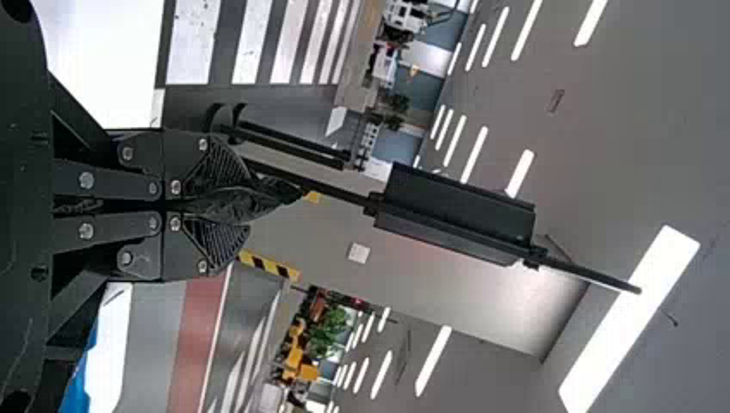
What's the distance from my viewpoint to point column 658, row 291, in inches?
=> Roughly 75.2 inches.
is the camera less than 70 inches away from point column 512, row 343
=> No.
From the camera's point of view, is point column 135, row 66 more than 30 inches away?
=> No.
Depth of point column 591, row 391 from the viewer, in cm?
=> Roughly 212.8 centimeters.
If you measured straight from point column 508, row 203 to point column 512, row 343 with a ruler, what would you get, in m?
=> Roughly 1.398 meters.
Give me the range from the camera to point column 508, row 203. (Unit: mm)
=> Roughly 1713 millimeters.
